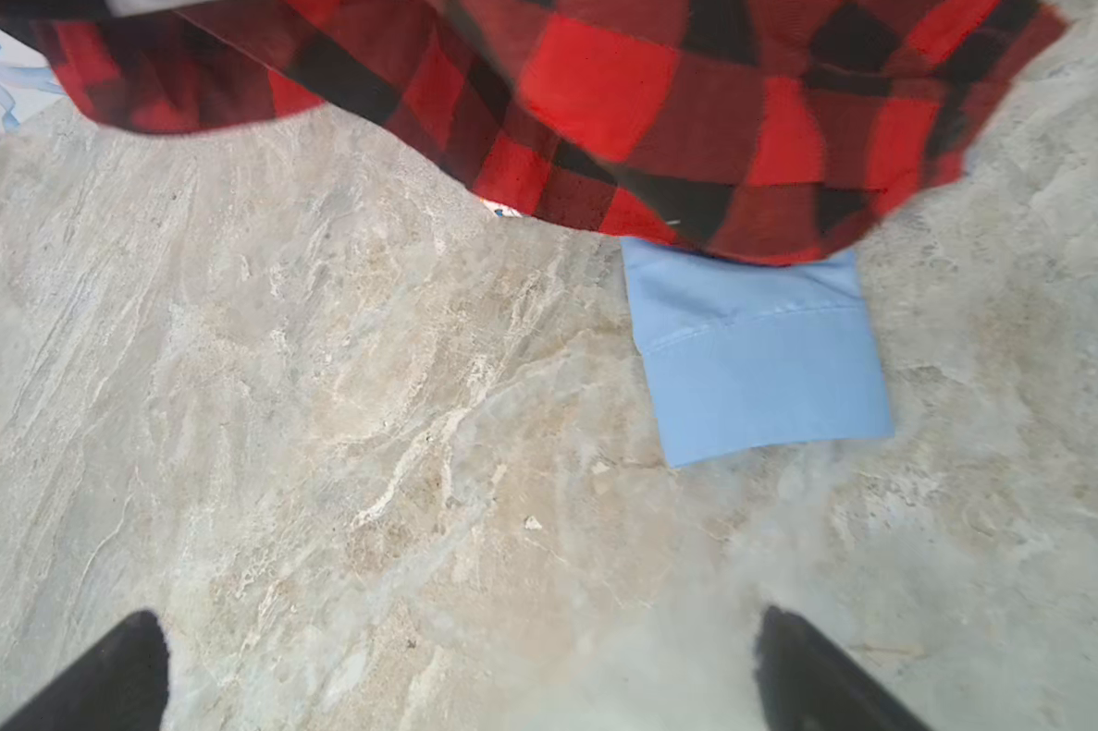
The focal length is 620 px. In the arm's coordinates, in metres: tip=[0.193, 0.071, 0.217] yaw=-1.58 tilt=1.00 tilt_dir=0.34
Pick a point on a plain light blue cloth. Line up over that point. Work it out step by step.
Plain light blue cloth: pixel (753, 340)
Where the gripper would land: (699, 617)
Offset right in the picture ≈ 0.042 m
Offset up in the picture ≈ 0.102 m
Picture right, in the arm's axes = (cos(yaw), sin(yaw)) = (cos(-1.58), sin(-1.58)) = (-0.009, -1.000)
Picture up, in the arm's axes = (-sin(yaw), cos(yaw)) = (1.000, -0.009)
Move = offset right × picture right + offset up × picture up = 0.042 × (-0.009, -1.000) + 0.102 × (1.000, -0.009) = (0.102, -0.043) m
Target = tip + move = (0.193, 0.071) + (0.102, -0.043) = (0.295, 0.028) m
Distance to move = √(0.102² + (-0.043)²) = 0.111 m
Lined up already (within 0.02 m)? 0.111 ≥ 0.02, so no
